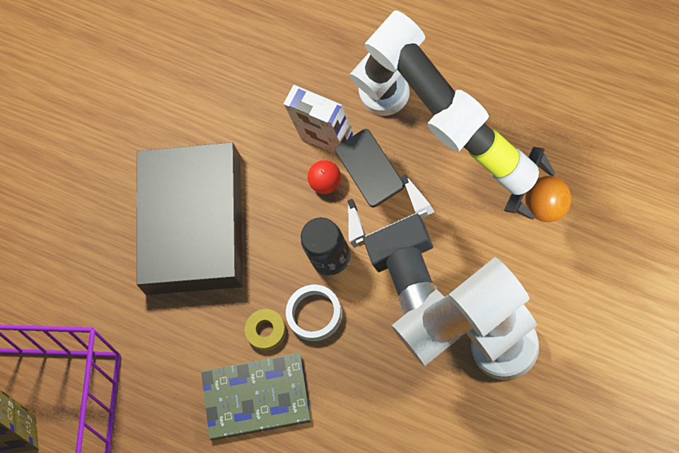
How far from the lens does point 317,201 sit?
137.91 inches

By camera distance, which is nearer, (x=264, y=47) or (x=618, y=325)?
(x=618, y=325)

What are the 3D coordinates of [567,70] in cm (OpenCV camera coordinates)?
(41.5, -28.3, 350.6)

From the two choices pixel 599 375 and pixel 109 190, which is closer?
pixel 599 375

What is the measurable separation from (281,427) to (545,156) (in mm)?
660

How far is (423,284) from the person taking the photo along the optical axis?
3.224 metres

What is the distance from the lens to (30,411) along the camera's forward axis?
3426mm

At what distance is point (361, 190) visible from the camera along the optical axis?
3.373m

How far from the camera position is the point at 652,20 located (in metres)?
3.510

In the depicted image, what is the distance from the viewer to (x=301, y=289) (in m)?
3.428

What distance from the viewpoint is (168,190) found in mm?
3486

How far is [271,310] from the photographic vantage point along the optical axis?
11.253ft

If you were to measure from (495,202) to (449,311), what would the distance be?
392mm

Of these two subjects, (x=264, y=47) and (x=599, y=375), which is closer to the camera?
(x=599, y=375)

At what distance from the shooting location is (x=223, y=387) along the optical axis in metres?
3.403

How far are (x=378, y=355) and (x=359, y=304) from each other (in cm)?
10.2

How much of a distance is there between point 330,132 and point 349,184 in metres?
0.134

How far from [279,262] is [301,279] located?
0.180ft

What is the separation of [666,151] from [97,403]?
1096mm

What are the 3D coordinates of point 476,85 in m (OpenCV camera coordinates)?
(0.250, -0.257, 3.525)

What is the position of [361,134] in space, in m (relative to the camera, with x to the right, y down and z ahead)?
(0.040, -0.164, 3.423)
